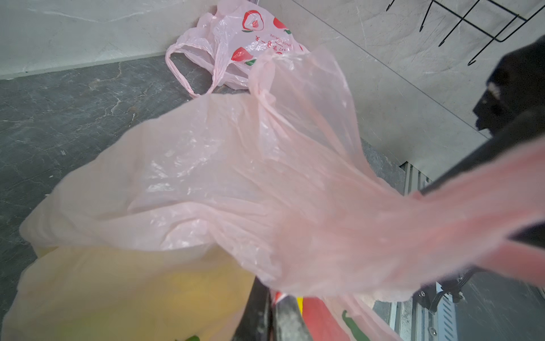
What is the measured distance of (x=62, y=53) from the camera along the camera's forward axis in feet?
1.20

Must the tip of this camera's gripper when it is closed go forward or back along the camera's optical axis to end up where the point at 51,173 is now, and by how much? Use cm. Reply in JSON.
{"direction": "forward", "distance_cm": 15.8}

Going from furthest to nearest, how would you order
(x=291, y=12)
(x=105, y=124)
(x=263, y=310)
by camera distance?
(x=291, y=12) → (x=105, y=124) → (x=263, y=310)

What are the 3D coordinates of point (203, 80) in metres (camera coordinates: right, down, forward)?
(-0.173, -0.194, 0.480)

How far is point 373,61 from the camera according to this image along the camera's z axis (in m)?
0.57

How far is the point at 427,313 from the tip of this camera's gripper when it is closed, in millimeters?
429

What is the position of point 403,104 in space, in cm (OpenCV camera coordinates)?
(39.8, -16.4, 57.7)

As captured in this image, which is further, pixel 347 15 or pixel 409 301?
pixel 347 15

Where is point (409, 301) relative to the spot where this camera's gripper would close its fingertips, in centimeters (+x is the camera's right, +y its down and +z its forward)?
(25.1, 18.7, 25.2)

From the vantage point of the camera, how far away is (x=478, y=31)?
429 millimetres

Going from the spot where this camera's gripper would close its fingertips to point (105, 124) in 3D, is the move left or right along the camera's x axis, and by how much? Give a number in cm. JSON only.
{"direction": "left", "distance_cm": 28.1}

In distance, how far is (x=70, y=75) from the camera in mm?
350

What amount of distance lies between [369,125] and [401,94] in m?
0.12

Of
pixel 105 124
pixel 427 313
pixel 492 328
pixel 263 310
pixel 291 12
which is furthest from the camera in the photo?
pixel 291 12

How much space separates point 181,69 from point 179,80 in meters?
0.09

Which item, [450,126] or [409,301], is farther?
[450,126]

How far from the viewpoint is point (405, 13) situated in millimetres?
481

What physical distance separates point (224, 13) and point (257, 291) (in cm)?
64.0

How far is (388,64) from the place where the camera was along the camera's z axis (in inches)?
21.68

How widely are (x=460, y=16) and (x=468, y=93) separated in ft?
0.56

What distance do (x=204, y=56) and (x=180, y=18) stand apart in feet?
0.45

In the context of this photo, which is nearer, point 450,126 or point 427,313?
point 427,313

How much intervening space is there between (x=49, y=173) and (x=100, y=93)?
6.67 inches

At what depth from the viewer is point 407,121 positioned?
1.939 feet

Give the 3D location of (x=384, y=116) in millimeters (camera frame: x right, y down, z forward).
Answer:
(365, -140, 619)

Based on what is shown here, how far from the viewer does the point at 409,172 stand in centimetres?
60.9

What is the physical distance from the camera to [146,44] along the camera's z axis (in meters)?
0.48
